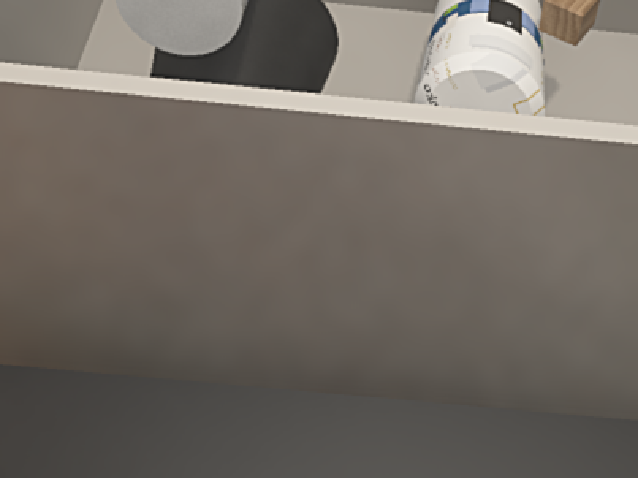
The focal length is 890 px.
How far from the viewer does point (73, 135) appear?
274 mm

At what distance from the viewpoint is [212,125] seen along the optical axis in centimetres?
25.9

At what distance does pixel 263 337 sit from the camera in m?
0.39

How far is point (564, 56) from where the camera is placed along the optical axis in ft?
1.75

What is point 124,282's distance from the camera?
0.36 m

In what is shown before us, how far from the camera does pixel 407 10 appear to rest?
55.6 cm
